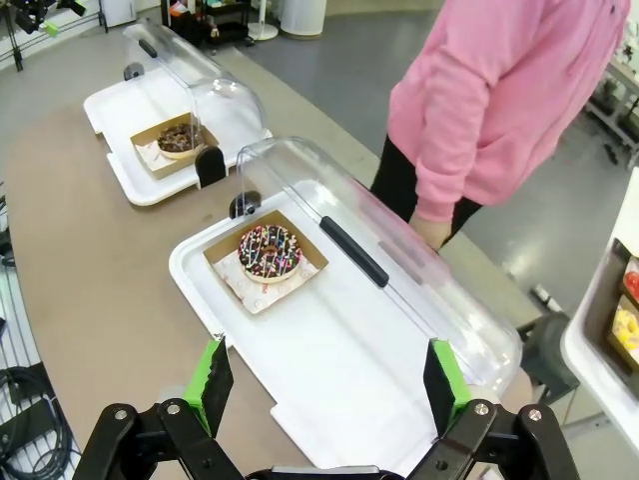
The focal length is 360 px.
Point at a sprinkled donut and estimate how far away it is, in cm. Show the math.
Position in the image: (270, 254)
Edges: (243, 266), (296, 240)
Size in pixels = √((296 - 243)² + (266 - 240)²) = 59 px
Real size ≈ 9.0 cm
Distance = focal length × real size / size in pixels = 360 × 9.0 / 59 = 54.9 cm
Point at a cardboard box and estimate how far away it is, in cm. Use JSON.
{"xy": [161, 167], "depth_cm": 60.8}
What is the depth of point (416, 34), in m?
3.632
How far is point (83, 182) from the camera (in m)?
0.605
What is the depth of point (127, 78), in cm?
76.8
